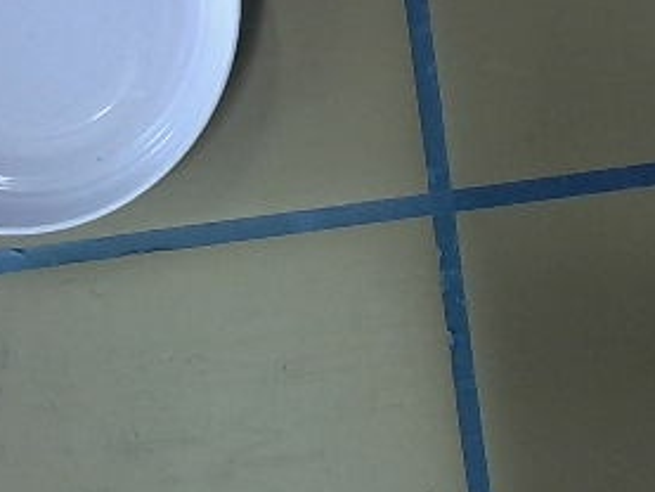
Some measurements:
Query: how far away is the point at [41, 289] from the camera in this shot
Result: about 496 mm
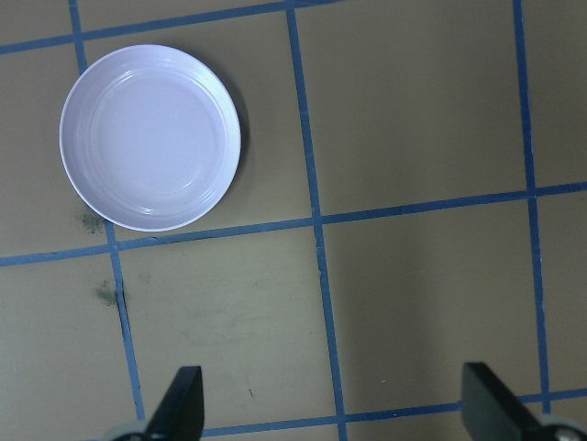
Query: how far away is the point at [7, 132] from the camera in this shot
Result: about 488 mm
